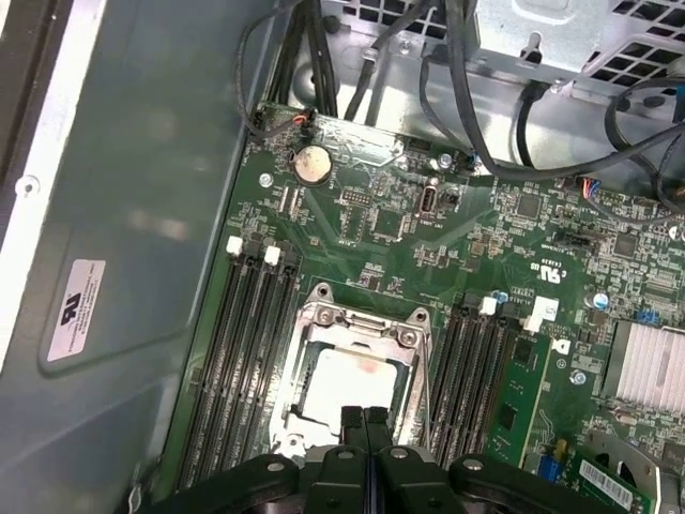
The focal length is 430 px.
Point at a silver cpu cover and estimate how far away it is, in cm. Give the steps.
Location: (350, 358)
Opposite edges: (285, 364), (420, 397)
Size in the image = √((420 - 285)² + (397 - 364)²) = 139 px
Physical size ≈ 7.5 cm
Depth = focal length · physical size / size in the image = 430 · 7.5 / 139 = 23.2 cm
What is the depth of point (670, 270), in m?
0.23
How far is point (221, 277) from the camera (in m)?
0.23
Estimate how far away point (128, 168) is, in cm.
13.3
